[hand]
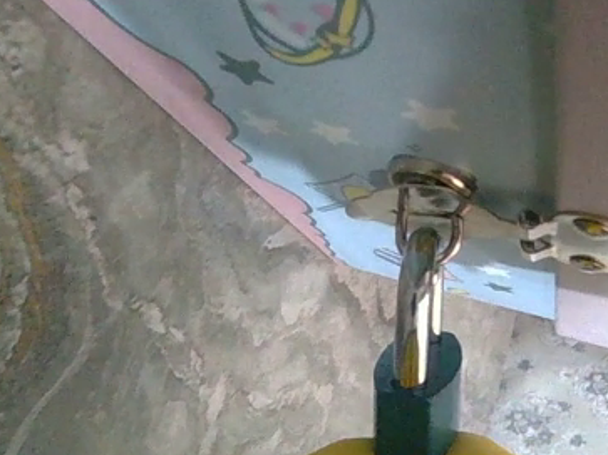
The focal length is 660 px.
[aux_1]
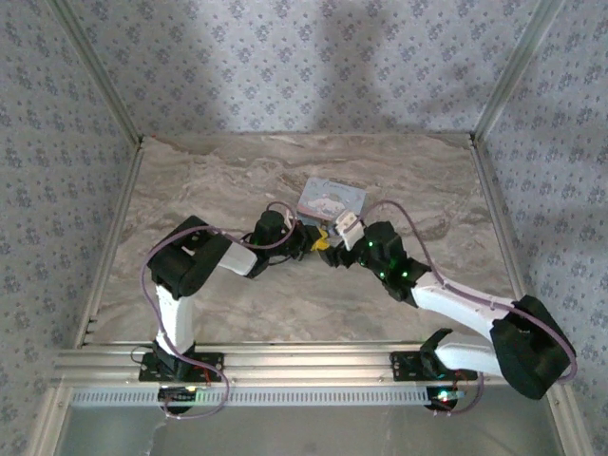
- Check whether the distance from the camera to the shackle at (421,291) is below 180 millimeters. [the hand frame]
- yes
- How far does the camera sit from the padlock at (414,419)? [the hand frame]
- Roughly 79 millimeters.
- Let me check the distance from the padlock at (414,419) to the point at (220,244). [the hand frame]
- Close to 58 millimeters.
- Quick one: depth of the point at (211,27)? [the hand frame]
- 73 millimeters, roughly.
